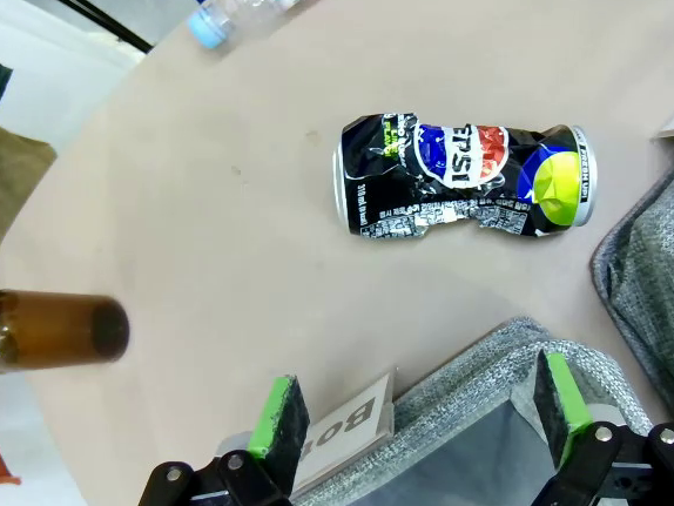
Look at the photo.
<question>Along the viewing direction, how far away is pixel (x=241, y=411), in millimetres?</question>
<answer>It's about 268 millimetres away.</answer>
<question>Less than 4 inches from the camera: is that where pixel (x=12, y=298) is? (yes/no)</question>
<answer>no</answer>
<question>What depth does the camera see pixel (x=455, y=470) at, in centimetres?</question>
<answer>That's 21.9 centimetres.</answer>
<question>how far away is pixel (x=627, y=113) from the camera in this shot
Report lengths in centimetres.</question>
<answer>Estimated at 21.6 centimetres.</answer>
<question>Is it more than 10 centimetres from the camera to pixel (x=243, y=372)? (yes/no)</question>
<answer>yes</answer>
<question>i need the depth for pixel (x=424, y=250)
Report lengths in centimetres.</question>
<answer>It's about 24.5 centimetres away.</answer>
